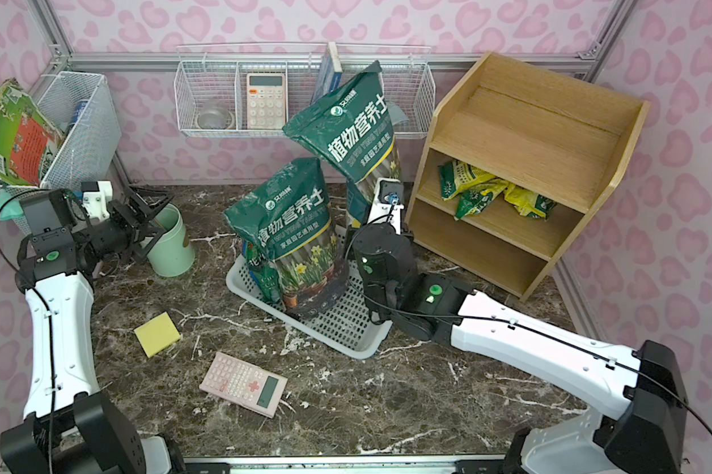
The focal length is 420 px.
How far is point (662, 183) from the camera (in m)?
0.831
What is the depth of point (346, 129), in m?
0.676
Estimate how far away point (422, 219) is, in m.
1.129
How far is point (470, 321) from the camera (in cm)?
50.1
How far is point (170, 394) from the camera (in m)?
0.860
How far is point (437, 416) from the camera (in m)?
0.825
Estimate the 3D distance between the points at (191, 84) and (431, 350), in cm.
80.3
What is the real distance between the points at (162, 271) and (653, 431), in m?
0.936
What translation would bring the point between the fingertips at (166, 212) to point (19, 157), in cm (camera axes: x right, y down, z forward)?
-25.5, -9.7, -1.6
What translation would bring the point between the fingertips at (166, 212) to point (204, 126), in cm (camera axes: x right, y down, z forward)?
1.6, -20.1, 21.8
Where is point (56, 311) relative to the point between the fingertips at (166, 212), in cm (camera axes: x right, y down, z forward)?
-3.6, 11.6, -27.7
